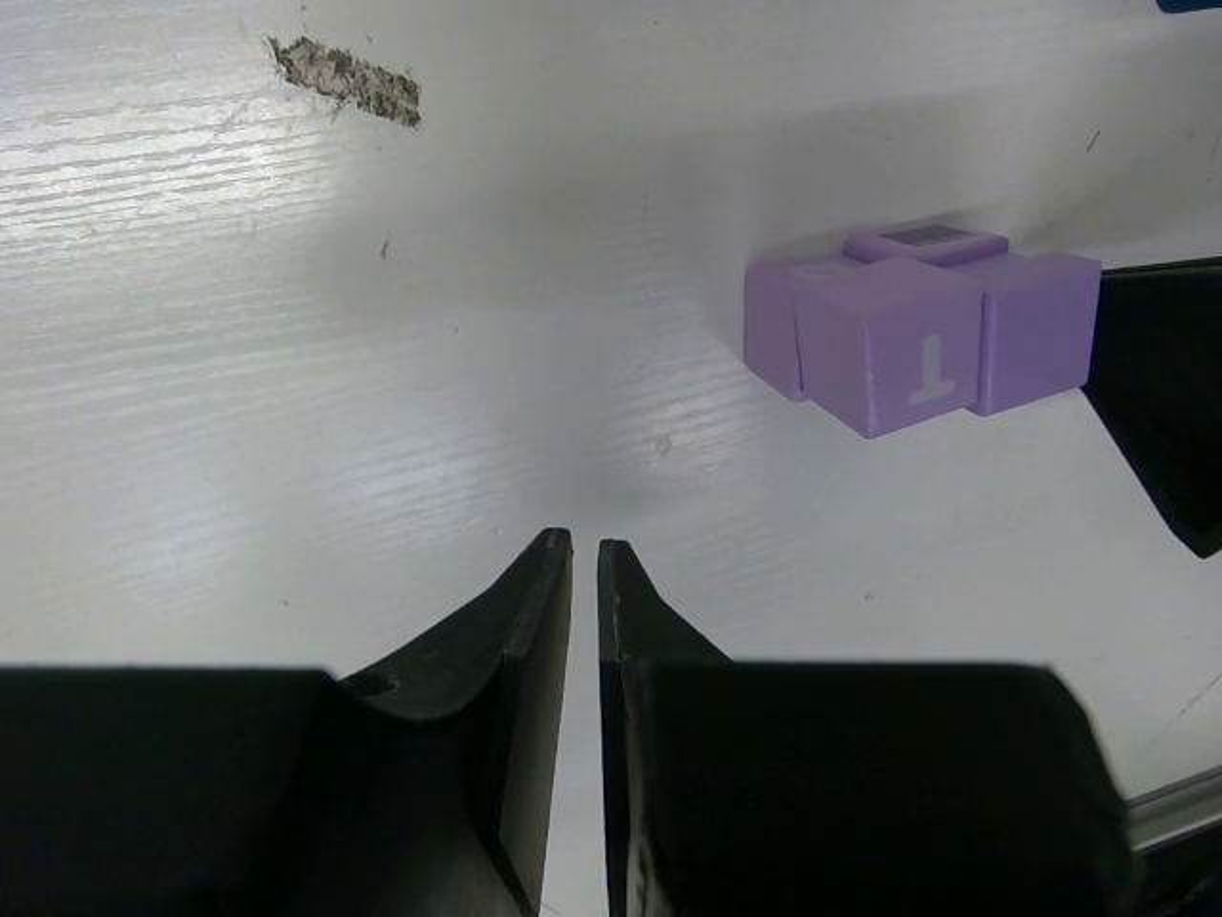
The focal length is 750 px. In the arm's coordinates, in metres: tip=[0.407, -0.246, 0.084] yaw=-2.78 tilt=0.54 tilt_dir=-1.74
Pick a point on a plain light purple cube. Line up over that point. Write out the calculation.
Plain light purple cube: at (888, 329)
Where the gripper would land: (520, 429)
Gap right in the picture ≈ 0.068 m
Gap up in the picture ≈ 0.039 m
Picture right, in the arm's axes = (cos(yaw), sin(yaw)) = (cos(-2.78), sin(-2.78)) = (-0.935, -0.354)
Picture up, in the arm's axes = (-sin(yaw), cos(yaw)) = (0.354, -0.935)
Move = gap right × picture right + gap up × picture up = 0.068 × (-0.935, -0.354) + 0.039 × (0.354, -0.935) = (-0.050, -0.061) m
Goal = tip + move = (0.407, -0.246) + (-0.050, -0.061) = (0.357, -0.307) m
Length of the move = √((-0.050)² + (-0.061)²) = 0.079 m
Already lined up (within 0.02 m)? 0.079 ≥ 0.02, so no
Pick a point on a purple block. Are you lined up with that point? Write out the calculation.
Purple block: at (1041, 300)
Where the gripper would land: (520, 429)
Gap right in the picture ≈ 0.105 m
Gap up in the picture ≈ 0.044 m
Picture right, in the arm's axes = (cos(yaw), sin(yaw)) = (cos(-2.78), sin(-2.78)) = (-0.935, -0.354)
Picture up, in the arm's axes = (-sin(yaw), cos(yaw)) = (0.354, -0.935)
Move = gap right × picture right + gap up × picture up = 0.105 × (-0.935, -0.354) + 0.044 × (0.354, -0.935) = (-0.083, -0.078) m
Goal = tip + move = (0.407, -0.246) + (-0.083, -0.078) = (0.324, -0.324) m
Length of the move = √((-0.083)² + (-0.078)²) = 0.114 m
Lined up (within 0.02 m)? 0.114 ≥ 0.02, so no
